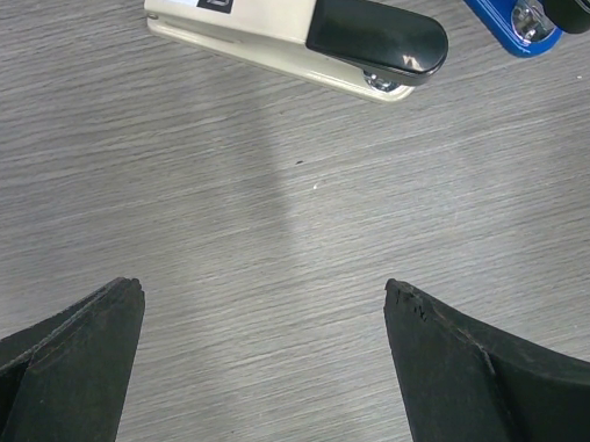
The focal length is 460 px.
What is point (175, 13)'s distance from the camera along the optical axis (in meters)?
0.21

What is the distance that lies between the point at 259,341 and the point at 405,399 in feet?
0.55

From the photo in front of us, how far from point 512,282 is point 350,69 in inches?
6.77

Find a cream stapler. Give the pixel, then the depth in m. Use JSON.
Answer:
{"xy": [294, 30], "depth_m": 0.210}

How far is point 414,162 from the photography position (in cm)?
27.9

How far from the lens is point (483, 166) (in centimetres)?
28.5

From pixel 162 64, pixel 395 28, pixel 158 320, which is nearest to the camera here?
pixel 395 28

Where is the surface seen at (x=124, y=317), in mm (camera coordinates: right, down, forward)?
(-49, 27, 127)

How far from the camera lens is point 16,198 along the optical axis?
9.88 inches

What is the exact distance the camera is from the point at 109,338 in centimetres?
11.5

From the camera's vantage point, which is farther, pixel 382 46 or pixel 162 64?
pixel 162 64

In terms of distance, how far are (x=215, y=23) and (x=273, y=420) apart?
239mm

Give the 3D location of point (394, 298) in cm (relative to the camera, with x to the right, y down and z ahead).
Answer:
(3.0, 2.4, 13.9)

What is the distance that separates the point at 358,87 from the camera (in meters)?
0.26

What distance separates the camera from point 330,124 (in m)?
0.27

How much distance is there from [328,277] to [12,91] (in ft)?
0.69

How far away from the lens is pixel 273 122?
264 mm
